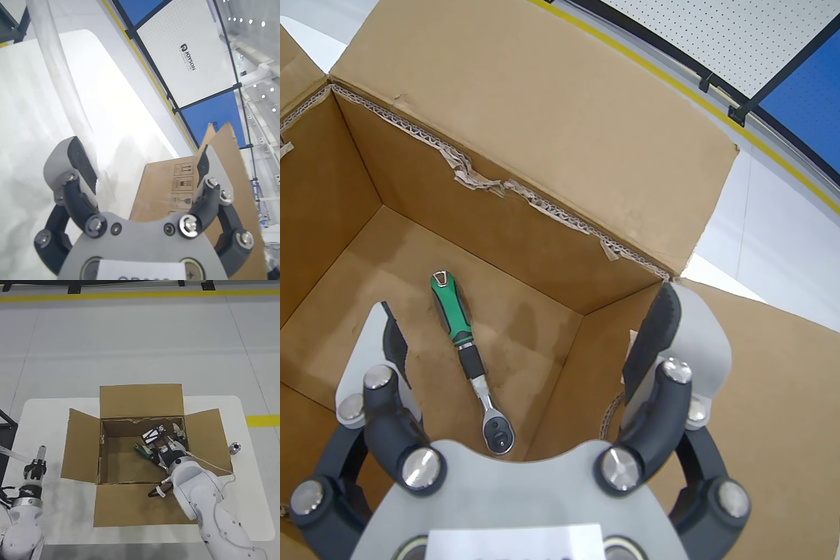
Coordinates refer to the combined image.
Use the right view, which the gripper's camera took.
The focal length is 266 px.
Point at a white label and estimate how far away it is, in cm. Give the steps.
Location: (513, 548)
Endpoints: (427, 544), (604, 544)
Size in the image = 604 - 427 = 177 px
Actual size ~ 3.2 cm
Depth = focal length * actual size / size in the image = 266 * 3.2 / 177 = 4.8 cm
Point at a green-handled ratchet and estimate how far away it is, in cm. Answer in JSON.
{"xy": [467, 358], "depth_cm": 27.6}
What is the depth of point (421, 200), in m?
0.268
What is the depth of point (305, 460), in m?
0.170
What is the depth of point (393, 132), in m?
0.197
